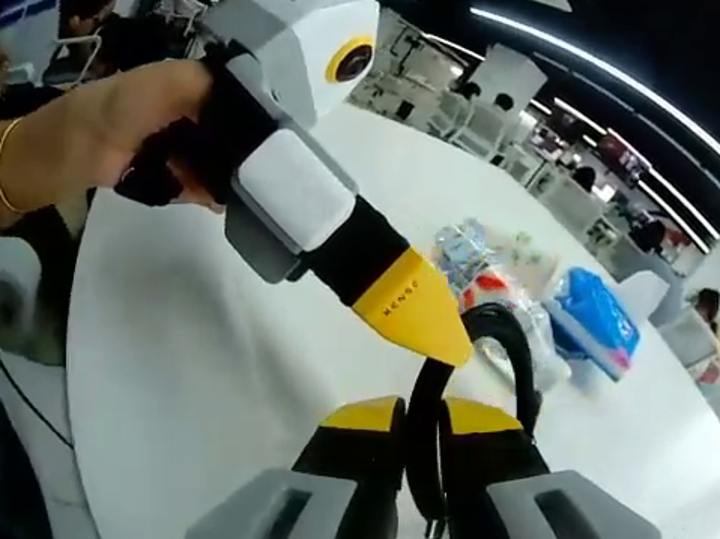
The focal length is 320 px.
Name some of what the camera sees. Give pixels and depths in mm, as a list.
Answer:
- white table (191, 356): 145 mm
- bottle (496, 286): 245 mm

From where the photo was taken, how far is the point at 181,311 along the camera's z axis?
160 millimetres

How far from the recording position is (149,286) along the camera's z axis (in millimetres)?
159

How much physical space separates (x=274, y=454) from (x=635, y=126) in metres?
5.674

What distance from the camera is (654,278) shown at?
24.2 centimetres

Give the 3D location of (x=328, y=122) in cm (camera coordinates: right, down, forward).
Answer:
(-6.3, -25.7, 51.9)

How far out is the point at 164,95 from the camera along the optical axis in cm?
8.9

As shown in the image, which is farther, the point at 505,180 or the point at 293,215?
the point at 505,180

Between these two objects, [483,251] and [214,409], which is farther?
[483,251]

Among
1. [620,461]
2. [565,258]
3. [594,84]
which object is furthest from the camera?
[594,84]

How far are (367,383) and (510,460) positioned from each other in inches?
4.94

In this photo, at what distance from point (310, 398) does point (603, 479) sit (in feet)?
0.885

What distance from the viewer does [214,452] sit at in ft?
0.381

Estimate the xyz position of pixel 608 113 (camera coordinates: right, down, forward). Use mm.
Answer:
(3771, -2480, 3403)

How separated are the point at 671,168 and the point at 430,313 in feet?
19.114

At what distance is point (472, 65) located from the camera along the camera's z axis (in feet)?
13.336

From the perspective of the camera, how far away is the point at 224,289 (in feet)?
0.612

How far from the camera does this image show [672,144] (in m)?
2.740
